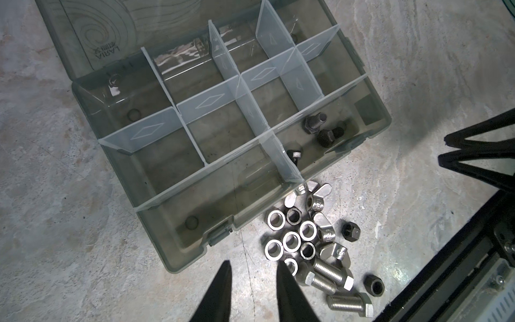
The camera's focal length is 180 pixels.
How far does the TCP still need to travel forward to reach the level of the black nut at (374,285)?
8.6 centimetres
Which direction, left or right, aligns the end effector with the black nut at (374,285)?
right
